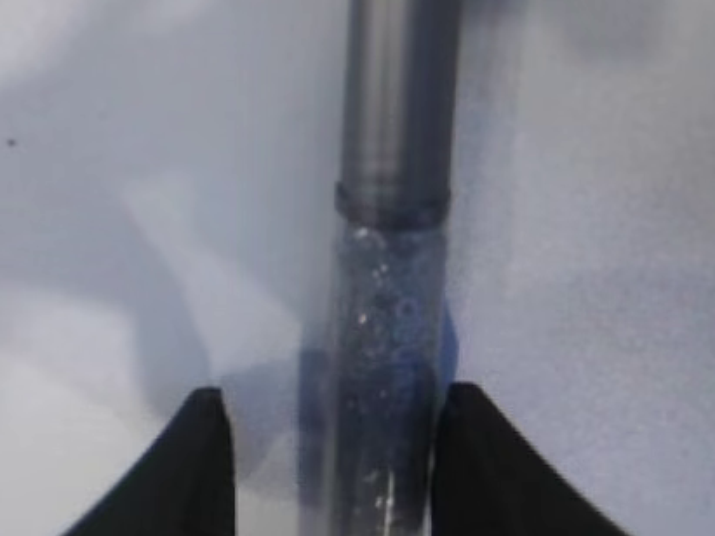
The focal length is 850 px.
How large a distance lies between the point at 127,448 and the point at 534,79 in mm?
76

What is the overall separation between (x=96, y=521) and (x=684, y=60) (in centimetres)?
8.3

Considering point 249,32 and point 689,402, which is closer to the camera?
point 249,32

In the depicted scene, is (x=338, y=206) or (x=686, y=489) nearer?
(x=338, y=206)

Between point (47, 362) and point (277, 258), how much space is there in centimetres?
3.5

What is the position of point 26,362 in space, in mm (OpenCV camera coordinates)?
(-45, 13, 117)

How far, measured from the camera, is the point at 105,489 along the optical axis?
0.127 m

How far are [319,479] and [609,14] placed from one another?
0.076 m

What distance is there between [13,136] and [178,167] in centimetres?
2.0

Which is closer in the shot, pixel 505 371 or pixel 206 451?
pixel 206 451

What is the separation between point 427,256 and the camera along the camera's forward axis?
99 mm

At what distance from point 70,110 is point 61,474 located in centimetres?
5.5

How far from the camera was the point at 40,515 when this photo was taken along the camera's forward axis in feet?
0.422

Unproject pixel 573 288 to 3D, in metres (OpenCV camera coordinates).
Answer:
(0.029, 0.003, 0.116)

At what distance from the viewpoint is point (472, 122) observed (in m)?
0.105

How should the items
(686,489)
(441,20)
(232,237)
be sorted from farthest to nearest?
(686,489), (232,237), (441,20)

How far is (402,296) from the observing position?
0.099m

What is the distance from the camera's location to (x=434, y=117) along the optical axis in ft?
0.304

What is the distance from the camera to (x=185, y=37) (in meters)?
0.098

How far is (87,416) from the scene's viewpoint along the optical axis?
12.1cm

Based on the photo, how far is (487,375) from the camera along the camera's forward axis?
0.121 meters

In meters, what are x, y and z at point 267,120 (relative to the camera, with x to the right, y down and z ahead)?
(-0.011, -0.018, 0.103)

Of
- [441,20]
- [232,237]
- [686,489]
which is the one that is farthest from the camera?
[686,489]
